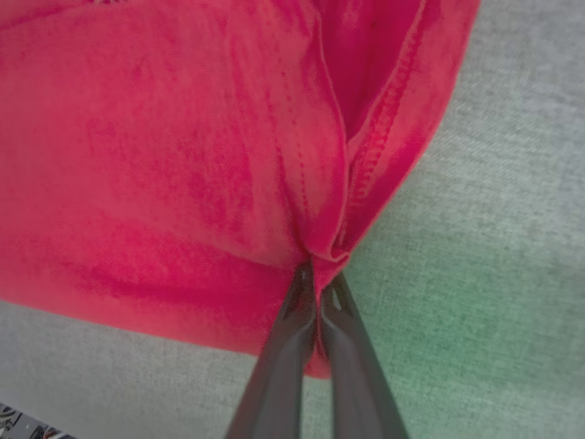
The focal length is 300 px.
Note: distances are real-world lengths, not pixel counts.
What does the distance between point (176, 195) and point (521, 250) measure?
106 millimetres

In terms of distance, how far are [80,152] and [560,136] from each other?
14.8 cm

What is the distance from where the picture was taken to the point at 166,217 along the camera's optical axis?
0.336ft

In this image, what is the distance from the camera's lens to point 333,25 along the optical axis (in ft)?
0.26

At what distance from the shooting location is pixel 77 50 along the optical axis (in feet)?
0.32

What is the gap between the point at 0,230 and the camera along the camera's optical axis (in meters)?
0.12

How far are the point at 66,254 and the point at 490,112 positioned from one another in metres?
0.15

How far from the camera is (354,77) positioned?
0.08m

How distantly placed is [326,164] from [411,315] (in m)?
0.05

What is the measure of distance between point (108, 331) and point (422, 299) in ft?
0.40

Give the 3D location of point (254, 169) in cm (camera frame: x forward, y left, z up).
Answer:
(9.1, 1.1, 1.5)

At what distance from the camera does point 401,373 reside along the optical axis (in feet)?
0.32

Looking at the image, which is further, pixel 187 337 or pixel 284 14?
pixel 187 337

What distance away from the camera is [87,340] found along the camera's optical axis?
128 mm

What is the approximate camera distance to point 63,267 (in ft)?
0.39

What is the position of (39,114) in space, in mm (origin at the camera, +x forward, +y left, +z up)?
(106, 87, 36)

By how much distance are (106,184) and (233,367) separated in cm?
7.9

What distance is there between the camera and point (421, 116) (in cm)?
7.9

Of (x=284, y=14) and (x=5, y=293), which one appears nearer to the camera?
(x=284, y=14)

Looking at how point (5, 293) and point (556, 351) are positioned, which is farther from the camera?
point (5, 293)

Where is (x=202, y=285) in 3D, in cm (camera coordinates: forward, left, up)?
(10.6, 3.1, -2.3)
